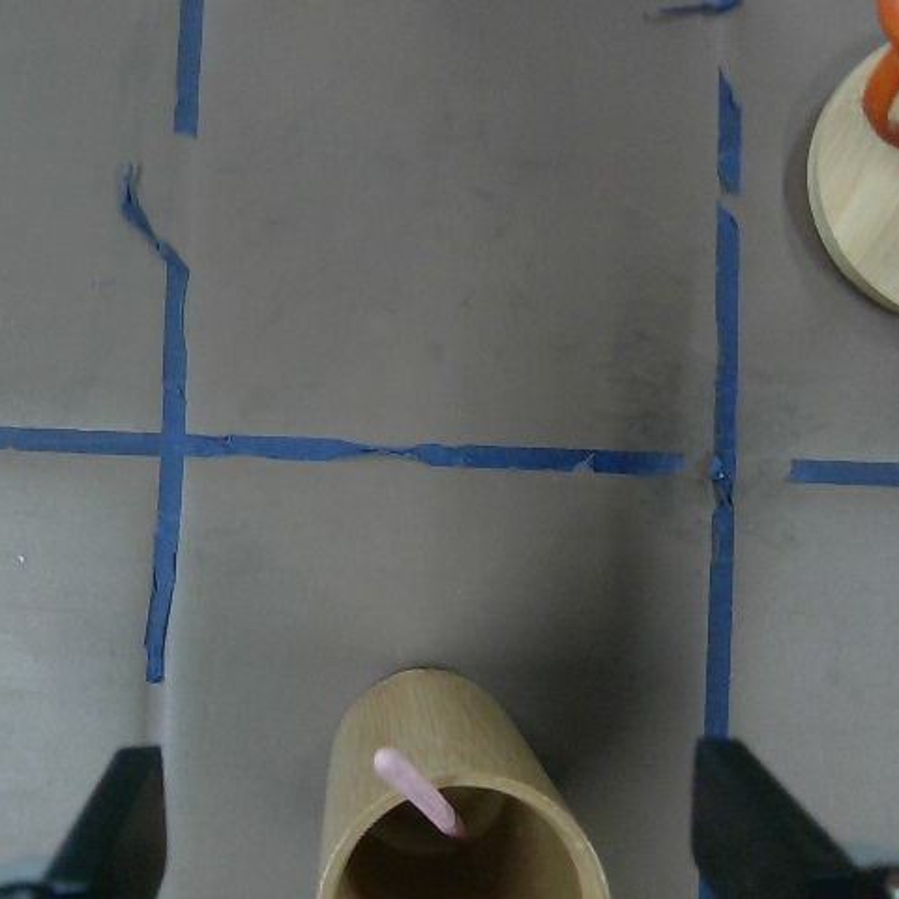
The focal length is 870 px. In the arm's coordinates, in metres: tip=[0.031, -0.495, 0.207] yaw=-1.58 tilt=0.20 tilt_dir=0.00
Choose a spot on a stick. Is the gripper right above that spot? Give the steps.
Stick: at (414, 787)
Spot straight below the gripper: (392, 639)
Error right in the image ≈ 0.002 m
Error up in the image ≈ -0.026 m
Image right, in the arm's axes = (cos(yaw), sin(yaw)) = (cos(-1.58), sin(-1.58)) = (-0.009, -1.000)
Image up, in the arm's axes = (-sin(yaw), cos(yaw)) = (1.000, -0.009)
Move = error right × image right + error up × image up = 0.002 × (-0.009, -1.000) + (-0.026) × (1.000, -0.009) = (-0.026, -0.002) m
Goal = tip + move = (0.031, -0.495) + (-0.026, -0.002) = (0.005, -0.497) m
Length of the move = √((-0.026)² + (-0.002)²) = 0.026 m
Lined up (within 0.02 m)? 0.026 ≥ 0.02, so no
